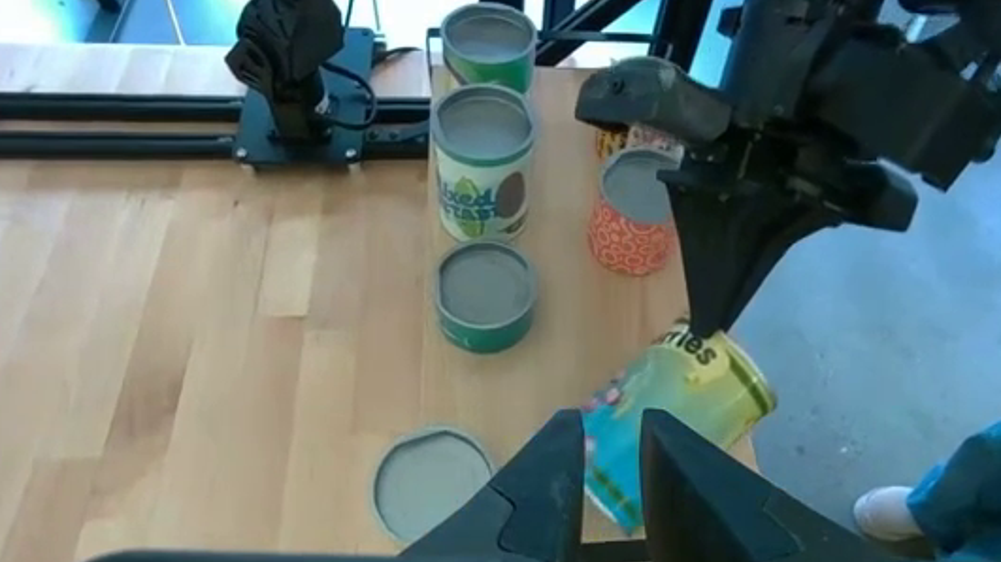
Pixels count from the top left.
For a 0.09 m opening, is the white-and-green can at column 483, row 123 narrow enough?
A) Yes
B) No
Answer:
A
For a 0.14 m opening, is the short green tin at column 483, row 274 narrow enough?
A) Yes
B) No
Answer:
A
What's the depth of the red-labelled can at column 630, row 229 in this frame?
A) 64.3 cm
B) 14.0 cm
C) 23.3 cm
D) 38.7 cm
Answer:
D
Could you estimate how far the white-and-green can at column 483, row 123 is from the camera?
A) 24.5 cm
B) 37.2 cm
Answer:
B
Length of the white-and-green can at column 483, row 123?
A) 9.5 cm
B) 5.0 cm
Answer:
A
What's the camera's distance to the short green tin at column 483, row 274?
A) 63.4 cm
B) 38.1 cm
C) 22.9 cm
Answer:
B
